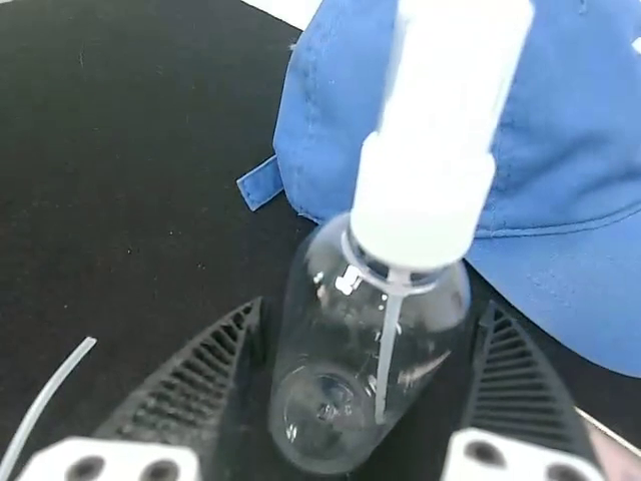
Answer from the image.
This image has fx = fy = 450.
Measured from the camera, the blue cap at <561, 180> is 186 millimeters away.
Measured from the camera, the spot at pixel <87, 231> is 212 millimeters away.
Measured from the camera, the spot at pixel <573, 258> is 195 millimeters away.
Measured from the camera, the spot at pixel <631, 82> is 182 millimeters away.
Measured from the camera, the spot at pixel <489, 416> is 87 millimeters away.
